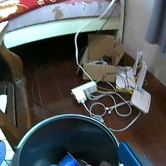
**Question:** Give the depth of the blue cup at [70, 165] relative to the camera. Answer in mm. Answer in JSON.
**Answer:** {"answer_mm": 381}

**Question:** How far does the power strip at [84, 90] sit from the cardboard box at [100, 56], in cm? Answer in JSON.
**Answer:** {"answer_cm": 37.8}

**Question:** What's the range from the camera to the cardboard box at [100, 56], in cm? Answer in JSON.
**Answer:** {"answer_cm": 96.7}

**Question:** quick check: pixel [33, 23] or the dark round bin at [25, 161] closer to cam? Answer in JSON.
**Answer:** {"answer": "dark round bin at [25, 161]"}

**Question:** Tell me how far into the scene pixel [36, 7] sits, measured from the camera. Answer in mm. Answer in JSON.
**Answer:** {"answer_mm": 609}

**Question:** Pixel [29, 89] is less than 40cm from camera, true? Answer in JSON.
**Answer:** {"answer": false}

